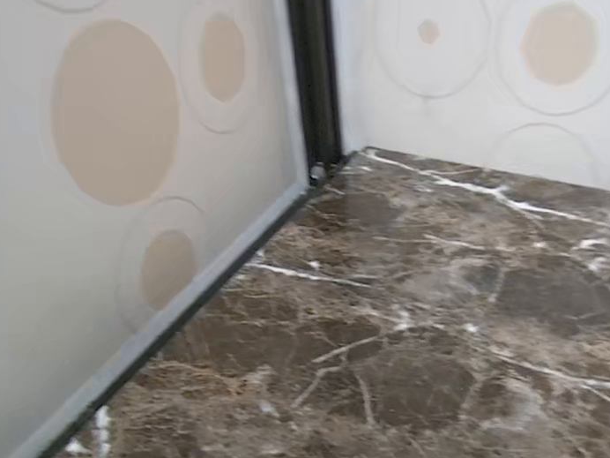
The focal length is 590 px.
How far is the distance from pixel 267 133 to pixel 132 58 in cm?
16.4

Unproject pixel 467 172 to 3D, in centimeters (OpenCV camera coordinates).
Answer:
(14.6, -4.5, 52.2)

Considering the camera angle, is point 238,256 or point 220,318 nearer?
point 220,318

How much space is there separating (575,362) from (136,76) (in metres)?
0.325

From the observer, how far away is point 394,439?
11.61 inches

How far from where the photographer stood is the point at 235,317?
39.2 cm

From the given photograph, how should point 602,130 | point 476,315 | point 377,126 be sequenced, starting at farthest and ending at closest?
point 377,126 → point 602,130 → point 476,315

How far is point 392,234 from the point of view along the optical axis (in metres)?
0.453

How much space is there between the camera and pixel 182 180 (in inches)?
18.78

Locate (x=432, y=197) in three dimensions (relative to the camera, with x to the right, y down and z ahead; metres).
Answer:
(0.108, -0.023, 0.493)

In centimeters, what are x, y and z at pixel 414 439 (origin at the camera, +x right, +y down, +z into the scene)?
(5.7, 10.2, 29.3)

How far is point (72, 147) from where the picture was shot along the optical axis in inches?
15.33

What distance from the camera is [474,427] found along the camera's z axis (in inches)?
11.58

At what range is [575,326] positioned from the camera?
0.346 meters

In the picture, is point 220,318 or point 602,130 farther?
point 602,130

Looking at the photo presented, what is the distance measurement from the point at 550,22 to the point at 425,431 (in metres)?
0.337

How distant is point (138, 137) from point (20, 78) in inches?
3.42

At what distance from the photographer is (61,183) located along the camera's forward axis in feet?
1.267

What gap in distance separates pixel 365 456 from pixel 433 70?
0.358 m

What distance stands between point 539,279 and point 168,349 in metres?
0.245

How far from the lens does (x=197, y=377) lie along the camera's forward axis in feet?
1.153

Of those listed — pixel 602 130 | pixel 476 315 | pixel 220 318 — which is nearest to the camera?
pixel 476 315
